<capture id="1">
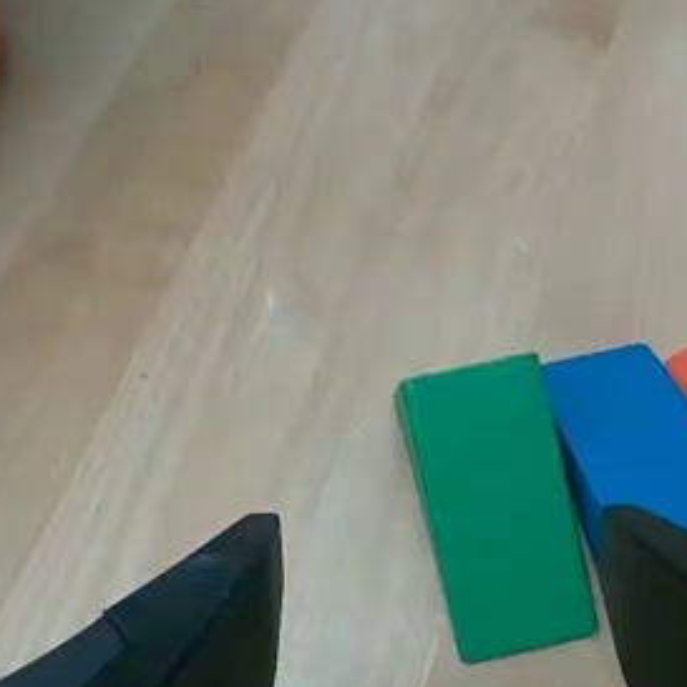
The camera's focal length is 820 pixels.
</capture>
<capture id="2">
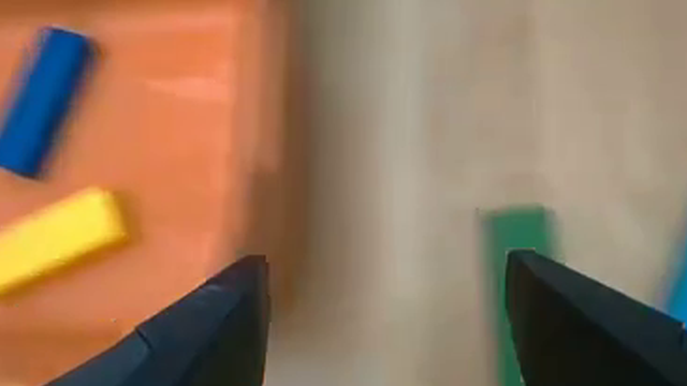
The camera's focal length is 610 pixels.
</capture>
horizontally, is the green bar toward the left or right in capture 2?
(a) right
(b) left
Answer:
(a)
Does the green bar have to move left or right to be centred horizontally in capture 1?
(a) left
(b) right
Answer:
(a)
